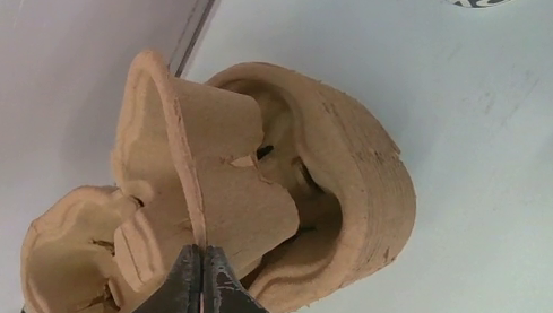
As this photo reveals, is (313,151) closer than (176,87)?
No

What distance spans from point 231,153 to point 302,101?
38mm

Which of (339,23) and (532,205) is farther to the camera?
(339,23)

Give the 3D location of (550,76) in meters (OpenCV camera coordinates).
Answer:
(0.137, -0.040, 0.271)

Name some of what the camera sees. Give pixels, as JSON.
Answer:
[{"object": "brown pulp cup carrier", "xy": [326, 189]}]

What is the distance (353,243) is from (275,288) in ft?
0.115

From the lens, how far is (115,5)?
1.188ft

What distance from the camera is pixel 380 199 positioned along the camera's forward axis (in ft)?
0.665

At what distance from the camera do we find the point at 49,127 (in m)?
0.368

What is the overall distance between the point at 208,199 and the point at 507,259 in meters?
0.194

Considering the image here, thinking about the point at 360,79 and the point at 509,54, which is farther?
the point at 360,79

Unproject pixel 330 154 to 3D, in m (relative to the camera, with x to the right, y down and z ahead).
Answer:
(0.020, 0.000, 0.187)

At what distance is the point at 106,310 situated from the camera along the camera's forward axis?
285mm

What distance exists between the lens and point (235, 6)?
35.6cm

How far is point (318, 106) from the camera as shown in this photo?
188 mm

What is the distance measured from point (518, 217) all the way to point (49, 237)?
0.258 metres

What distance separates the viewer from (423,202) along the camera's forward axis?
29.2 centimetres

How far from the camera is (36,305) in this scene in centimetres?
27.0
